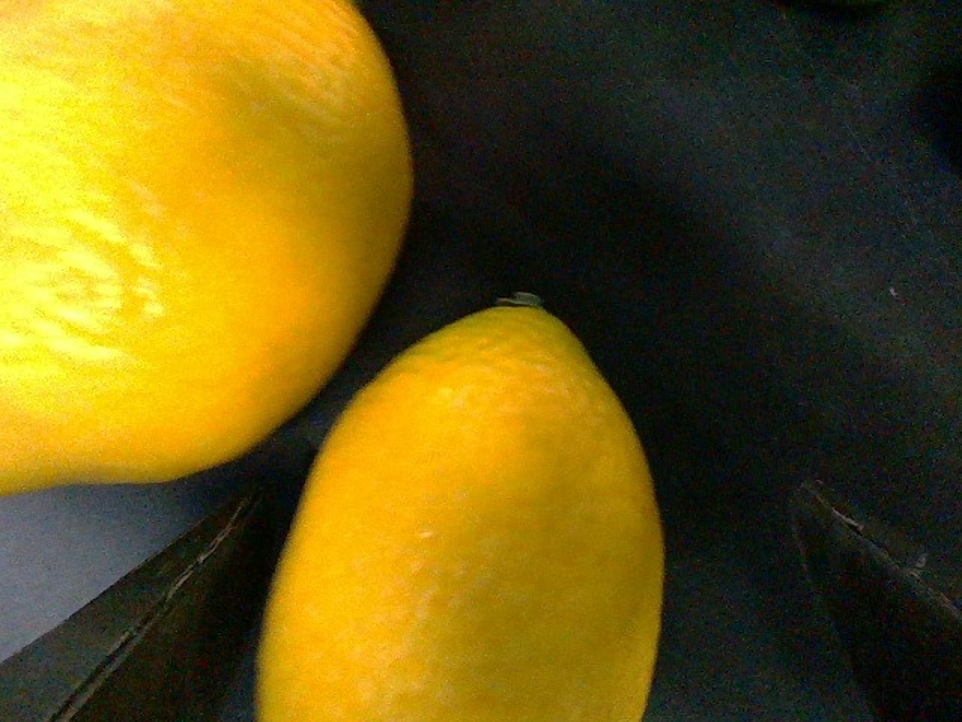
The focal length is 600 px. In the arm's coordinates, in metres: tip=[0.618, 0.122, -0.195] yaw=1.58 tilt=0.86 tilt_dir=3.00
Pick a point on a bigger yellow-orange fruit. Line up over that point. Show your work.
Bigger yellow-orange fruit: pixel (164, 224)
Where the gripper would land: (528, 502)
Offset right in the image ≈ -0.050 m
Offset up in the image ≈ 0.023 m
Image right, in the arm's axes = (cos(yaw), sin(yaw)) = (cos(1.58), sin(1.58)) = (-0.009, 1.000)
Image up, in the arm's axes = (-sin(yaw), cos(yaw)) = (-1.000, -0.009)
Move = offset right × image right + offset up × image up = -0.050 × (-0.009, 1.000) + 0.023 × (-1.000, -0.009) = (-0.023, -0.050) m
Goal = tip + move = (0.618, 0.122) + (-0.023, -0.050) = (0.595, 0.072) m
Distance to move = √((-0.023)² + (-0.050)²) = 0.055 m
Lined up before moving (within 0.02 m)? 0.055 ≥ 0.02, so no
